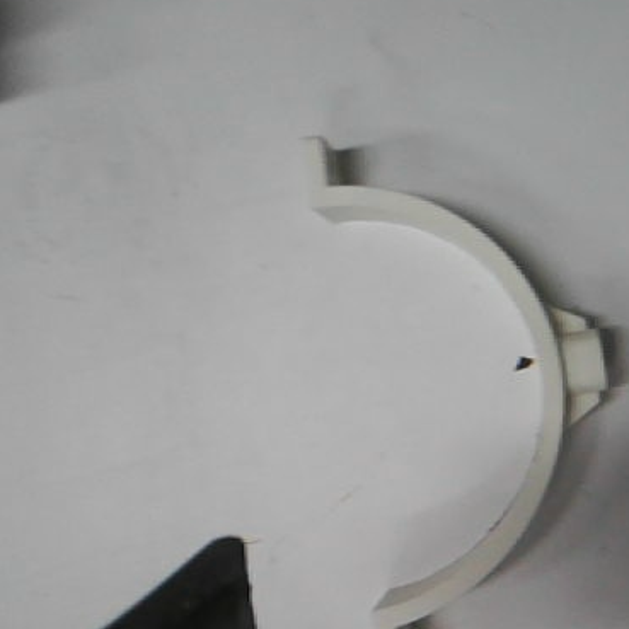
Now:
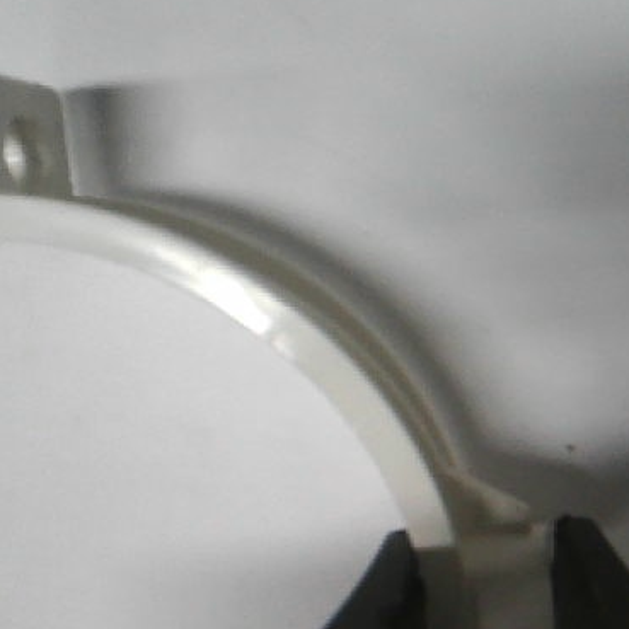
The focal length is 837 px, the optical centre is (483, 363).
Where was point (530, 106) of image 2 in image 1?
[532, 131]
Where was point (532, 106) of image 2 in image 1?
[533, 131]
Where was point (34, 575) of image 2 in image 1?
[287, 424]
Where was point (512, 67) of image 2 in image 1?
[520, 114]
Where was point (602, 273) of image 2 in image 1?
[582, 210]
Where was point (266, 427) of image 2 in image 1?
[411, 320]
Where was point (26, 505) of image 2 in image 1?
[281, 383]
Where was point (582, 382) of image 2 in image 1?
[580, 270]
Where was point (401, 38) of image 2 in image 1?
[463, 108]
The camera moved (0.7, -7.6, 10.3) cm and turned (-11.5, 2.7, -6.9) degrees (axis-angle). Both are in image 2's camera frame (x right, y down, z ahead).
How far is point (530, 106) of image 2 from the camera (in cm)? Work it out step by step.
Same point in image 1: (532, 131)
Lens distortion: small
Corrected for the turn = (532, 131) rotated by (11.5, -2.7, 6.9) degrees = (535, -56)
Parallax in y = -56 − 106 = -162 px
Pixels from centre = -56 − 363 = -419 px
Depth = (focal length × move down − pixels from centre × move ahead) / parallax = (837 × (-7.6) − (-419) × 10.3) / (-162) = (-6361.2 − (-4315.7)) / (-162) = -2045.5 / (-162) = 12.6 cm
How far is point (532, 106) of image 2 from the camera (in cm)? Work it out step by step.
Same point in image 1: (533, 131)
Lens distortion: small
Corrected for the turn = (533, 131) rotated by (11.5, -2.7, 6.9) degrees = (536, -56)
Parallax in y = -56 − 106 = -162 px
Pixels from centre = -56 − 363 = -419 px
Depth = (focal length × move down − pixels from centre × move ahead) / parallax = (837 × (-7.6) − (-419) × 10.3) / (-162) = (-6361.2 − (-4315.7)) / (-162) = -2045.5 / (-162) = 12.6 cm
